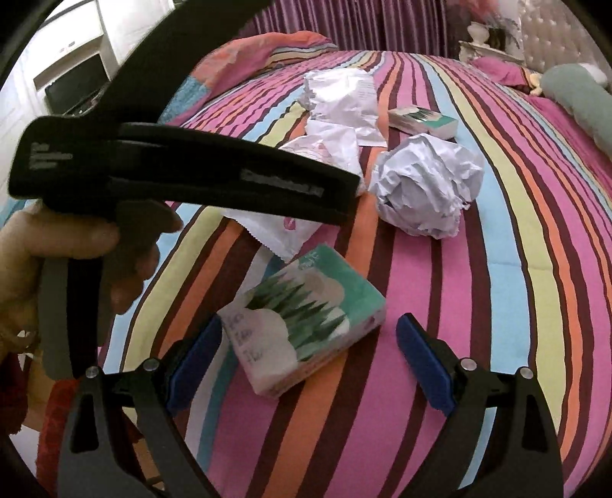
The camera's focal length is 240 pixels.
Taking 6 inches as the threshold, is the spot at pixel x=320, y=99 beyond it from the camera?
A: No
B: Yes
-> B
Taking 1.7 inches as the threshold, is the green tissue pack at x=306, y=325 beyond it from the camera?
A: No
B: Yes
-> B
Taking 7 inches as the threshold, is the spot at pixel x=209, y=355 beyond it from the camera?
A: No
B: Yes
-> A
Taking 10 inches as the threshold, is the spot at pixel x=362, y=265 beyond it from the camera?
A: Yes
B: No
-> B
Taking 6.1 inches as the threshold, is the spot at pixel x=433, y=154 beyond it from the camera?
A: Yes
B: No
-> B
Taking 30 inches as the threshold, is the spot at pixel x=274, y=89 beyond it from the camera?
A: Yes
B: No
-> B
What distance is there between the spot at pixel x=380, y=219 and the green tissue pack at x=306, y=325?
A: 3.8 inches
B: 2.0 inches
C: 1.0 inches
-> A
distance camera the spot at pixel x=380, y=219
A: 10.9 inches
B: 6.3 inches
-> B
